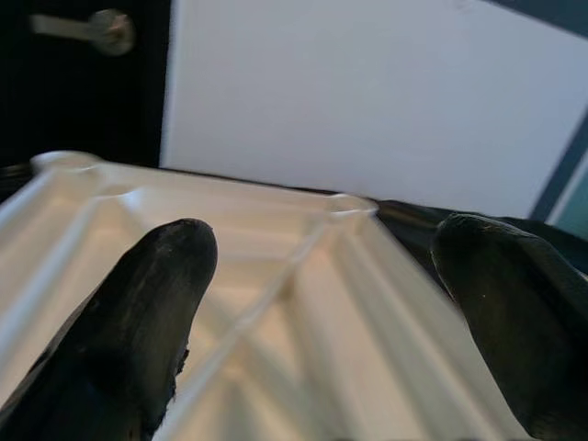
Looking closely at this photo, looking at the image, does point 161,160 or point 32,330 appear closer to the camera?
point 32,330

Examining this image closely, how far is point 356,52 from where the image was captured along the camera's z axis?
0.585m

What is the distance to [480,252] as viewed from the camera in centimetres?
8.2

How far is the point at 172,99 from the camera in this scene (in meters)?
0.552

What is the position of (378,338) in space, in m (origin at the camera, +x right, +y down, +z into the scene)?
(0.057, 0.087, 0.269)

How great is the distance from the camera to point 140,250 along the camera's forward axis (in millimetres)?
74

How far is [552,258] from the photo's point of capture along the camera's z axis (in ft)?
0.226

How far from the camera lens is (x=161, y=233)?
0.266 feet

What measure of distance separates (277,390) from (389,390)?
71 millimetres

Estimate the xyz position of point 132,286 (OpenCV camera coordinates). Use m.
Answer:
(-0.029, 0.012, 0.064)

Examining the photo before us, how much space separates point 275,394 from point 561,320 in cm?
16.4

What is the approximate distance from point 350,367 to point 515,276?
0.184 m

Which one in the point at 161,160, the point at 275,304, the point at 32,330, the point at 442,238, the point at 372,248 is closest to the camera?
the point at 442,238

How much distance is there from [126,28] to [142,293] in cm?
62.3

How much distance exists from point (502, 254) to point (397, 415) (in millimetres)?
166

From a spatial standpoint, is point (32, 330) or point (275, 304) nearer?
point (32, 330)

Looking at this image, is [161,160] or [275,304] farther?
[161,160]

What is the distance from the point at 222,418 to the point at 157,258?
0.134 m

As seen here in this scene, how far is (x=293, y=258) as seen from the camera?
0.334m

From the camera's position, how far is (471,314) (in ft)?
0.280

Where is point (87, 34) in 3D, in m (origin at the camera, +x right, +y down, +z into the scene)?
(-0.320, -0.278, 0.555)

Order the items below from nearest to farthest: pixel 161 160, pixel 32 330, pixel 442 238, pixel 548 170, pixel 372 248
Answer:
pixel 442 238 → pixel 32 330 → pixel 372 248 → pixel 161 160 → pixel 548 170

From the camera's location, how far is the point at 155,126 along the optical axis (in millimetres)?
557
